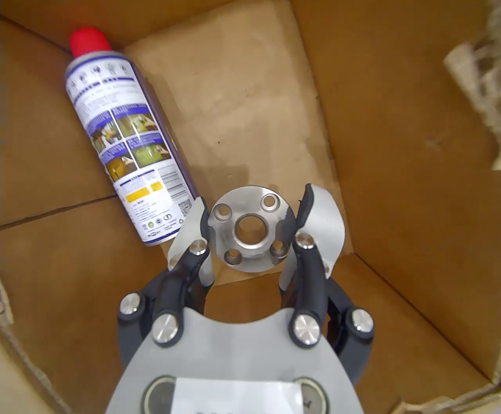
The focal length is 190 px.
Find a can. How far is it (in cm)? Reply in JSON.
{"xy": [126, 133], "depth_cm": 14.1}
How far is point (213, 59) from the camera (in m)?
0.179
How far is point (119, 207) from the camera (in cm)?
17.9
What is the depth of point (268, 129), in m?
0.191
